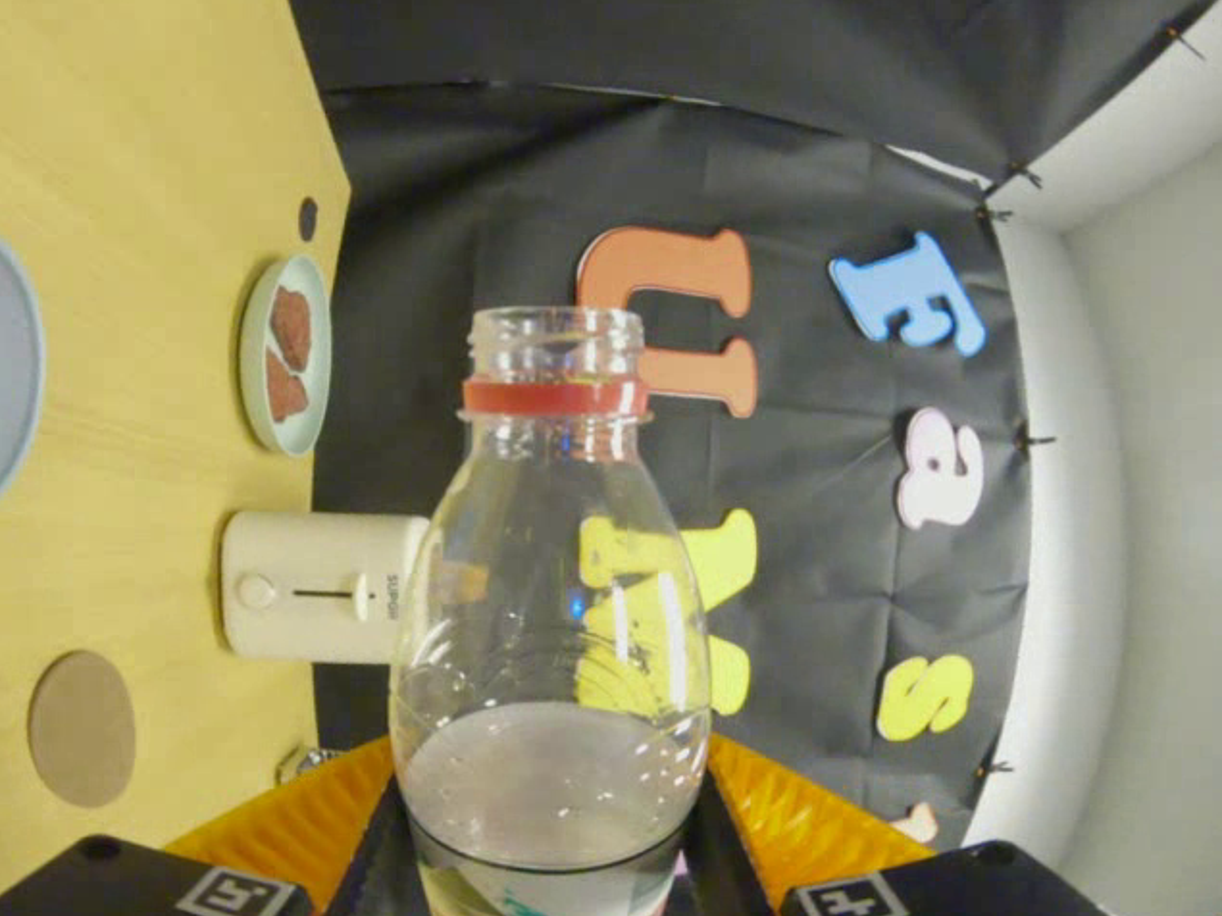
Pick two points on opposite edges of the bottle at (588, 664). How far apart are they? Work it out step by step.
True size ≈ 5.6 cm
Edge pixels: (393, 664), (705, 664)
Apparent size = 705 - 393 = 312 px
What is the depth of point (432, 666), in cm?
10.3
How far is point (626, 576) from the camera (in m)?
0.100
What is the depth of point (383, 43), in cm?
67.2
